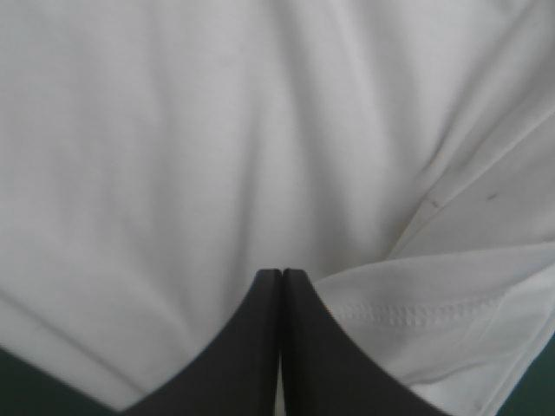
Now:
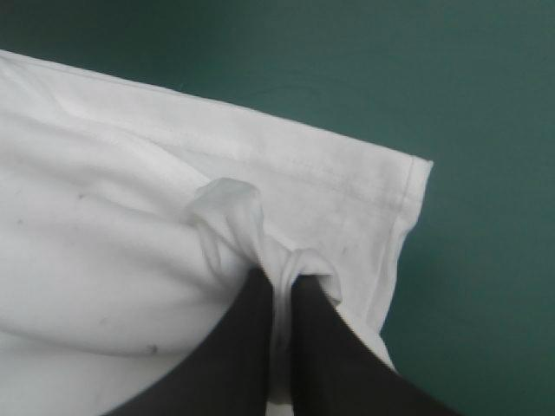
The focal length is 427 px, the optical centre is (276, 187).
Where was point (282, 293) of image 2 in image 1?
moved
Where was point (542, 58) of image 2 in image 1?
out of view
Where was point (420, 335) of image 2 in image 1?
out of view
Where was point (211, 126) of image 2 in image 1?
out of view
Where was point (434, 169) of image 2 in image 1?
out of view
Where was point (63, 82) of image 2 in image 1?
out of view
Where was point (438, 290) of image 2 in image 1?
out of view
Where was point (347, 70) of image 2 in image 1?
out of view
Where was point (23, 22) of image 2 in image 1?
out of view
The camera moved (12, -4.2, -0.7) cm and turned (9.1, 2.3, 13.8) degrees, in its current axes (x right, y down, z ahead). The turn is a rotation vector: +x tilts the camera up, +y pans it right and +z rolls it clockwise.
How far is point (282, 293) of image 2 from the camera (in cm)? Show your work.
Same point in image 1: it moved, so can't triangulate
Depth by eye ≈ 11.1 cm
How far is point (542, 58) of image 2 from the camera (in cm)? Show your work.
Same point in image 1: out of view, so can't triangulate
Depth by eye ≈ 16.6 cm
